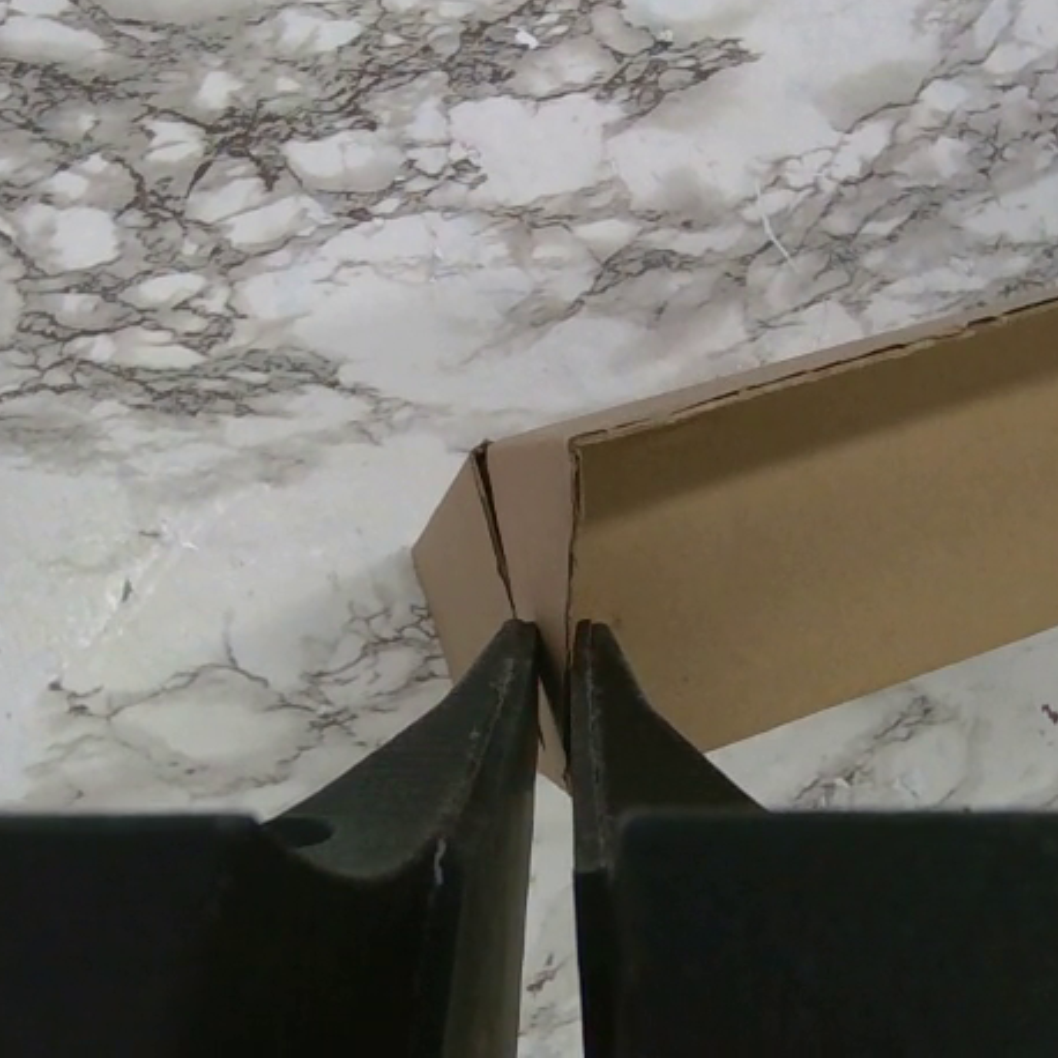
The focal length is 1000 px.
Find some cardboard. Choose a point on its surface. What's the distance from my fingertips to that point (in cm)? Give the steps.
Where the fingertips would meet: at (556, 642), depth ≈ 14.9 cm
Cardboard: at (823, 520), depth ≈ 18.1 cm
Ahead = object depth − fingertip depth = 18.1 − 14.9 = 3.2 cm
Right of the fingertips ≈ 4.7 cm
Down from the fingertips ≈ -1.8 cm
Distance = √(ahead² + right² + down²) = √(3.2² + 4.7² + (-1.8)²) = 6.0 cm
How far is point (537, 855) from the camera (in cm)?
34.4
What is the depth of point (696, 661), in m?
0.175
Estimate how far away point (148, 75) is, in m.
0.336
